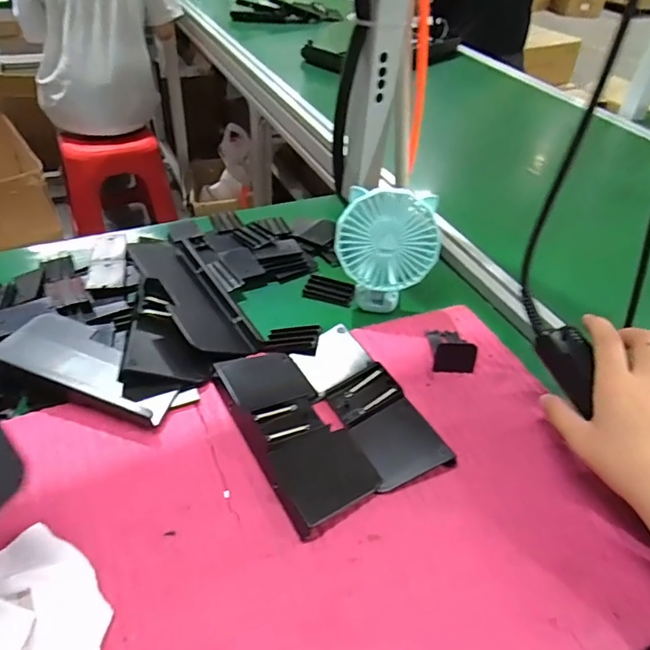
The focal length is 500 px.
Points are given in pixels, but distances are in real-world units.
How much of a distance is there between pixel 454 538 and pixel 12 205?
57.25 inches

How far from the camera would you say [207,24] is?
1339mm

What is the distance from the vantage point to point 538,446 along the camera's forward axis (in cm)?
42.3

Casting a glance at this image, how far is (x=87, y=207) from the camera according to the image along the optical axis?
164.4 cm

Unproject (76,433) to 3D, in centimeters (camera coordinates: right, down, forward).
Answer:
(-19.8, 8.7, 40.1)

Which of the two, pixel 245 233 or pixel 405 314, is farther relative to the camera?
pixel 245 233

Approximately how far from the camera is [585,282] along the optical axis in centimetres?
144.2

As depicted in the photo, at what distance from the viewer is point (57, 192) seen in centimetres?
177.3

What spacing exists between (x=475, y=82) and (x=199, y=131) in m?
1.425

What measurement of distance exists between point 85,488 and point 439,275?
17.36 inches

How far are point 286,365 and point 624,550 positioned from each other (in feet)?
0.965

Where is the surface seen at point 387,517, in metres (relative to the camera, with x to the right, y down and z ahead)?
(0.045, 0.138, 0.363)

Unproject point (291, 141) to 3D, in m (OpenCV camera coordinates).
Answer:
(-0.070, -0.384, 1.056)

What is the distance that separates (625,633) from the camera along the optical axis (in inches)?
12.64

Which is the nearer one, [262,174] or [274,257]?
[274,257]

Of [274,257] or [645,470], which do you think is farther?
[274,257]

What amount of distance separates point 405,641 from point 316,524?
3.56 inches

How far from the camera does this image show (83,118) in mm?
1482

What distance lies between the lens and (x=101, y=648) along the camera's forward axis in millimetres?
291

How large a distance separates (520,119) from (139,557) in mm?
1661

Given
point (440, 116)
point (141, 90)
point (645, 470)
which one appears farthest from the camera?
point (440, 116)

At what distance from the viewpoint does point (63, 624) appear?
29.6 centimetres

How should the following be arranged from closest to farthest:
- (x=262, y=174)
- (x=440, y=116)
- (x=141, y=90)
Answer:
(x=262, y=174), (x=141, y=90), (x=440, y=116)
